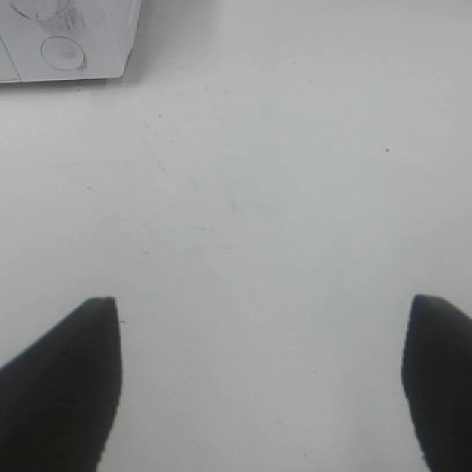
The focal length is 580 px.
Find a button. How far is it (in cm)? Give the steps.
Position in the image: (63, 53)
Opposite edges: (42, 53), (84, 53)
Apparent size = 84 - 42 = 42 px
Real size: about 3.5 cm
Depth = focal length * real size / apparent size = 580 * 3.5 / 42 = 48.3 cm
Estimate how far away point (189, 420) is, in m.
0.347
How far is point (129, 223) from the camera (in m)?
0.441
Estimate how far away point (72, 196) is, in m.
0.461
